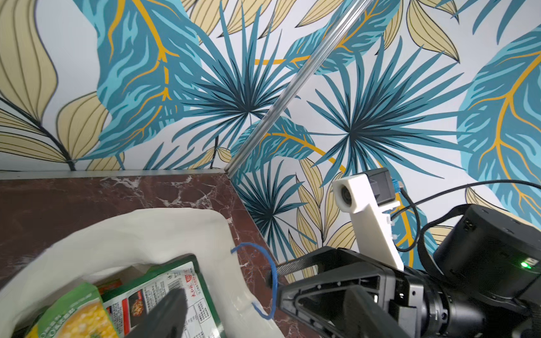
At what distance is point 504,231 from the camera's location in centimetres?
16.7

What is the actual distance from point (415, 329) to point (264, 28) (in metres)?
0.612

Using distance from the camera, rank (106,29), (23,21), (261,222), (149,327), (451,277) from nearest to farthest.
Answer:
(149,327) → (451,277) → (23,21) → (106,29) → (261,222)

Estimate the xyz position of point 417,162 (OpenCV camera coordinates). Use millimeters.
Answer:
(398, -16, 586)

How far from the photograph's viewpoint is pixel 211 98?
61.4 centimetres

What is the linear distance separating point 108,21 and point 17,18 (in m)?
0.109

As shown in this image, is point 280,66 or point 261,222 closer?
point 280,66

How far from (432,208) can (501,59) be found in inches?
13.84

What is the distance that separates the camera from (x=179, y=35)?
0.443 metres

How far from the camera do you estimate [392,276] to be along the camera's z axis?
163mm

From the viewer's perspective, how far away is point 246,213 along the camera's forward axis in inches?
32.28

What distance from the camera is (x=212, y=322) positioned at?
1.033 feet

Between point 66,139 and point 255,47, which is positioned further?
point 255,47

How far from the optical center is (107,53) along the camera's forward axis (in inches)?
15.24

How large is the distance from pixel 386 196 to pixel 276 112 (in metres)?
0.672

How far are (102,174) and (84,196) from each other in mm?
87

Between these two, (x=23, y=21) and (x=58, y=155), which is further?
(x=58, y=155)

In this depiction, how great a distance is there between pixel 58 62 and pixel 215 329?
48.3 cm

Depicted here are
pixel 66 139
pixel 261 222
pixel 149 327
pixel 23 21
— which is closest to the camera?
pixel 149 327

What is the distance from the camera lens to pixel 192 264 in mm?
354

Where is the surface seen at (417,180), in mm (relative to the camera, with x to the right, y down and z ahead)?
(398, 31, 586)

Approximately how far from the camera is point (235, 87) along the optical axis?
63.8 cm

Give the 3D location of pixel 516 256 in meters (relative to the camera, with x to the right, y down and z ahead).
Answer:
(0.182, 0.061, 0.160)
